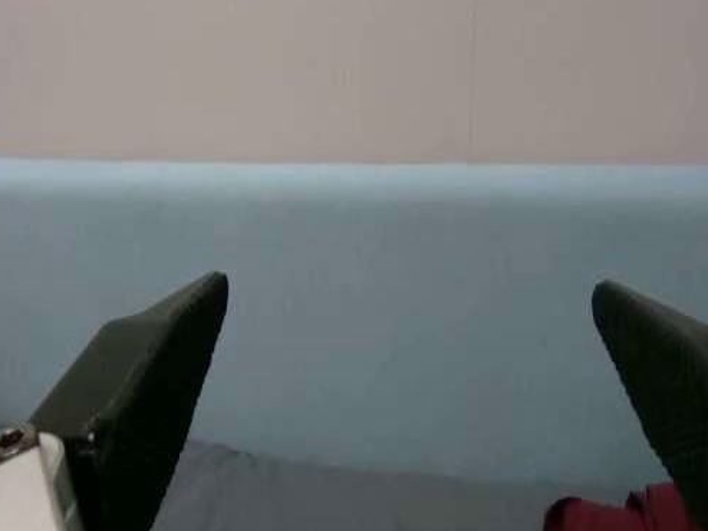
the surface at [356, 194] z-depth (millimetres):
751
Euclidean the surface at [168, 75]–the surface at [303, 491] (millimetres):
638
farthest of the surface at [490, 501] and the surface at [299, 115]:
surface at [299, 115]
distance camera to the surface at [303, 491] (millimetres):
660
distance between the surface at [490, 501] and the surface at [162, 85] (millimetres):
803
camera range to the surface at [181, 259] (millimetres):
815
